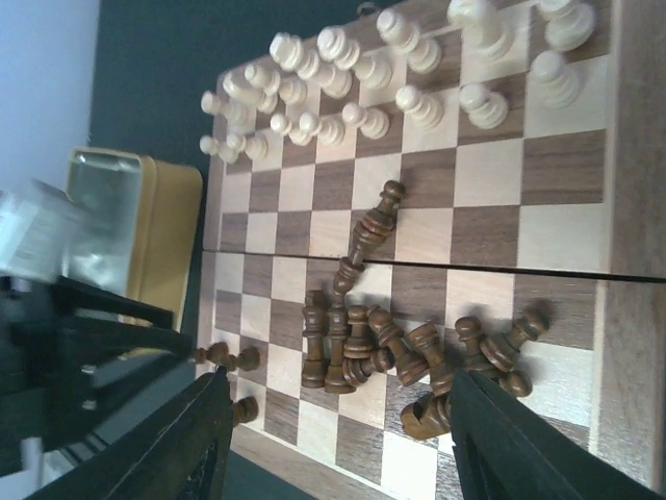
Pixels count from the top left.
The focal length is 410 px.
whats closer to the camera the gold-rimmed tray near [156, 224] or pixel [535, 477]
pixel [535, 477]
